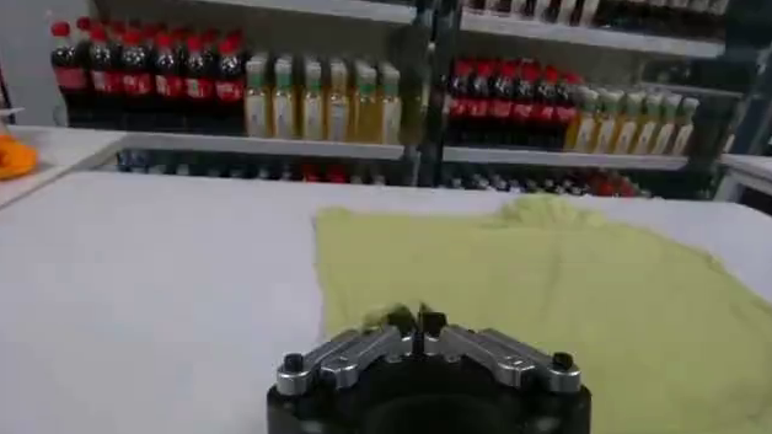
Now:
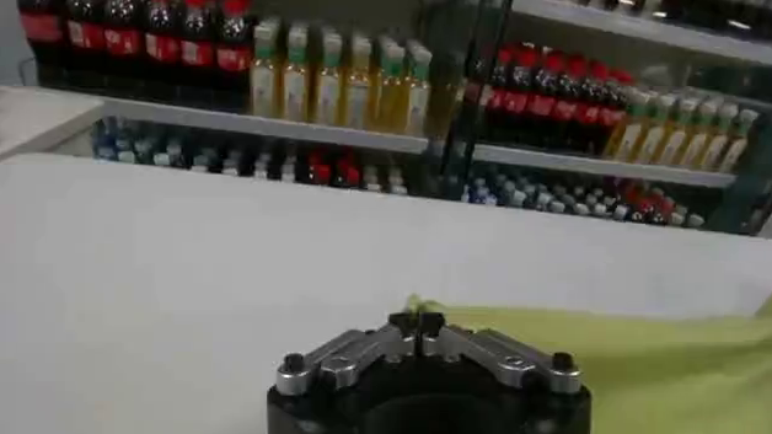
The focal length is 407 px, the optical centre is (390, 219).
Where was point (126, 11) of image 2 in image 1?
[138, 58]
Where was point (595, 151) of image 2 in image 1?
[556, 146]
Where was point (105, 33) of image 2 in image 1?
[122, 78]
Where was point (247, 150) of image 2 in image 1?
[247, 169]
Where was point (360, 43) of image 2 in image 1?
[337, 68]
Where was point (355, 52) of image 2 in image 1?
[333, 76]
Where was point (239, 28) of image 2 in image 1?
[233, 64]
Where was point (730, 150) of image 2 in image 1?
[679, 135]
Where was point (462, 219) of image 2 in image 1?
[415, 199]
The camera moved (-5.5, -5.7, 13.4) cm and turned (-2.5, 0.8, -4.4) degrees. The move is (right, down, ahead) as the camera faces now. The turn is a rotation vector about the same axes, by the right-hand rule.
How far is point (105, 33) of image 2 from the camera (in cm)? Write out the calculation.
In image 1: (122, 78)
Lens distortion: small
Corrected for the turn = (122, 78) rotated by (2.5, -0.8, 4.4) degrees = (122, 35)
Parallax in x = 122 − 105 = 17 px
Pixels from centre = 122 − 390 = -268 px
Depth = (focal length × move right − pixels from centre × move ahead) ÷ parallax = (407 × (-5.5) − (-268) × 13.4) ÷ 17 = (-2238.5 − (-3591.2)) ÷ 17 = 1352.7 ÷ 17 = 79.6 cm
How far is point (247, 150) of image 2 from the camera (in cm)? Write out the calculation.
In image 1: (247, 169)
Lens distortion: small
Corrected for the turn = (247, 169) rotated by (2.5, -0.8, 4.4) degrees = (245, 139)
Parallax in y = 139 − 150 = -11 px
Pixels from centre = 139 − 219 = -80 px
Depth = (focal length × move down − pixels from centre × move ahead) ÷ parallax = (407 × (-5.7) − (-80) × 13.4) ÷ (-11) = (-2319.9 − (-1072)) ÷ (-11) = -1247.9 ÷ (-11) = 113.4 cm
